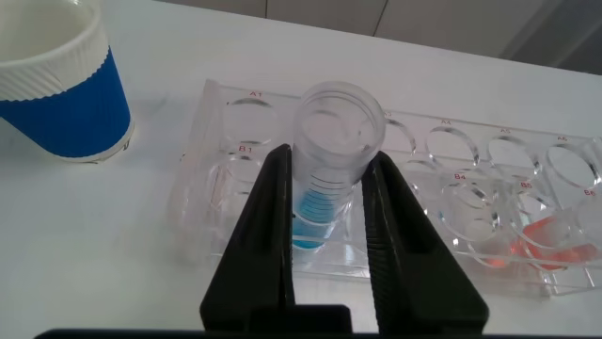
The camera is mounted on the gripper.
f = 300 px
depth from camera for pixel <214, 309>
No need to be exact. Tell me briefly.
=> Around 7 centimeters.
How far is it from pixel <45, 268> over to pixel <449, 37>? No need to be exact. Tell me briefly.
=> I get 106 centimeters.
does the camera sit more than 5.9 centimeters from pixel <333, 201>
Write 1 for yes and 0 for no.
=> 1
How far is pixel <134, 144> from pixel <214, 309>? No need to be exact. Tell me briefly.
=> I get 18 centimeters.
